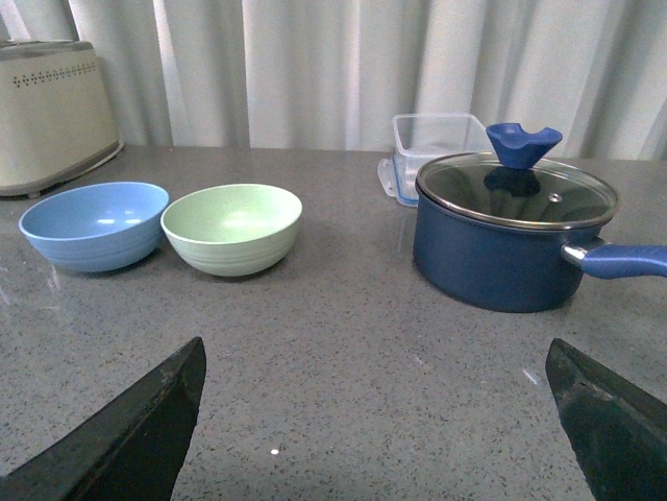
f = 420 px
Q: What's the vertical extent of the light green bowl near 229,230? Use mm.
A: 57
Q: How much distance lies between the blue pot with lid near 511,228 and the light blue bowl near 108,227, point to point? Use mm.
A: 414
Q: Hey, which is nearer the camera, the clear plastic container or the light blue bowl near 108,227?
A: light blue bowl
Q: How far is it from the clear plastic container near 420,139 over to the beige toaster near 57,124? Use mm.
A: 563
